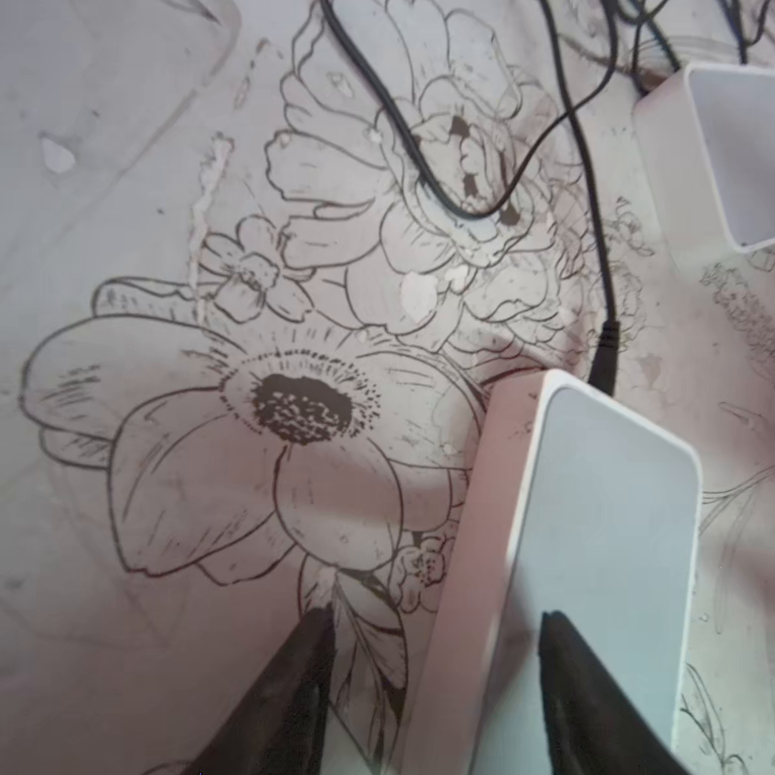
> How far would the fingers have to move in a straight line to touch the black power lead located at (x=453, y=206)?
About 10.5 centimeters.
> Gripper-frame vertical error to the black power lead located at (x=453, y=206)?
Up: 7.3 centimeters.
